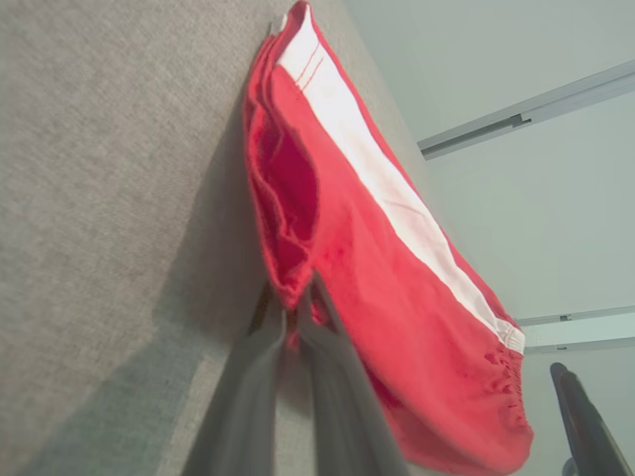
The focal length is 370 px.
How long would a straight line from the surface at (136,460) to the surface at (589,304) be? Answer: 143.9 cm
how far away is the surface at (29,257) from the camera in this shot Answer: 8.2 cm
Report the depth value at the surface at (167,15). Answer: 12.5 cm
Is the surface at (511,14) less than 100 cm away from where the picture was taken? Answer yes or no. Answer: Yes
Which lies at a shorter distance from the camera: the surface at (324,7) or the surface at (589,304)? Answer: The surface at (324,7)
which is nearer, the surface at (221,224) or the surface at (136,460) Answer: The surface at (136,460)
